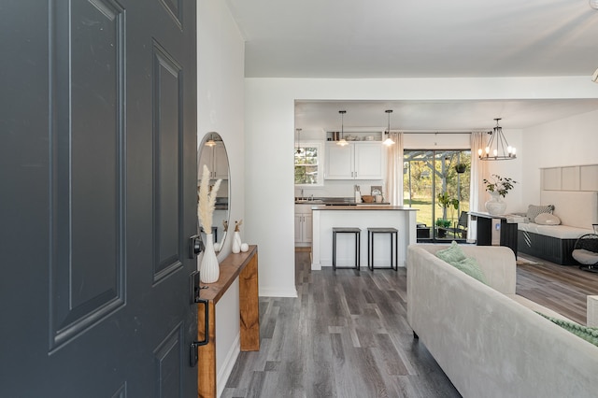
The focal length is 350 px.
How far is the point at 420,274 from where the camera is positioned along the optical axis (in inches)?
103

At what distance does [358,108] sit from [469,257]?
3.72 m

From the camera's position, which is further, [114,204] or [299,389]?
[299,389]

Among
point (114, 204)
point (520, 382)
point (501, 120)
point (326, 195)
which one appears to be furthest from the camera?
point (326, 195)

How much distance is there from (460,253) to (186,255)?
2.12 meters

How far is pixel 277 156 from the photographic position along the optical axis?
4293 millimetres

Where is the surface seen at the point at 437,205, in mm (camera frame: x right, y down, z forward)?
(3460, 151, 8648)

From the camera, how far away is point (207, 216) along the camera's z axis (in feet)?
5.77

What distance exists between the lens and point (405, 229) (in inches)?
227

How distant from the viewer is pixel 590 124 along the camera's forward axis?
604cm

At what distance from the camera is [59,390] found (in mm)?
535

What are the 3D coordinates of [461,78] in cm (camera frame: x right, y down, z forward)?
(200, -148, 429)

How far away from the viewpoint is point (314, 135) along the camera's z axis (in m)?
8.00

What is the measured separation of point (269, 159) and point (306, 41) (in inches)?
59.2

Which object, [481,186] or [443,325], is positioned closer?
[443,325]

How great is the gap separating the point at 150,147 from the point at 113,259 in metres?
0.29

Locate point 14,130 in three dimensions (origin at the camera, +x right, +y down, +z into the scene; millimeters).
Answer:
(-372, -90, 453)

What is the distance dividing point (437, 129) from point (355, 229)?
394cm

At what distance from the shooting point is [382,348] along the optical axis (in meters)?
2.83

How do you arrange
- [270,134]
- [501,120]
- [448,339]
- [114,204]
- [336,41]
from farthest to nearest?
[501,120]
[270,134]
[336,41]
[448,339]
[114,204]

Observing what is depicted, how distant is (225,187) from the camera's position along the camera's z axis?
243 cm

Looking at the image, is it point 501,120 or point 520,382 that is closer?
point 520,382

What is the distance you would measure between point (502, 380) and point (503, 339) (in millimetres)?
175
